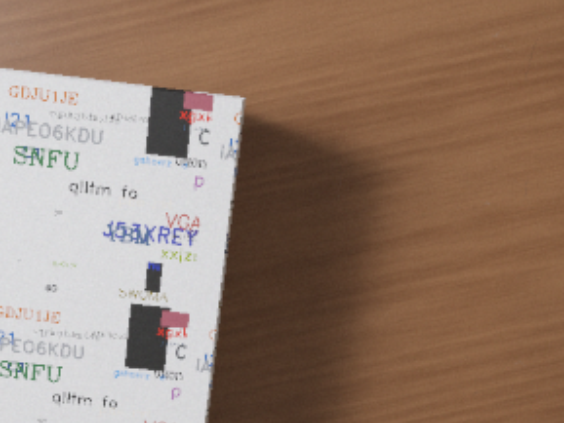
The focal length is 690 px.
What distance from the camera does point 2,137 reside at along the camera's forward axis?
0.182m

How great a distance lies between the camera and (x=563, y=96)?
10.11 inches

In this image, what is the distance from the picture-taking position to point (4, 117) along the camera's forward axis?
18.2 cm

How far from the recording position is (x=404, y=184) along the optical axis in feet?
0.834

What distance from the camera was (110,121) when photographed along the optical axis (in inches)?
7.28

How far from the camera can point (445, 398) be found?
0.263m

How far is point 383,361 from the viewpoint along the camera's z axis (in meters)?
0.259
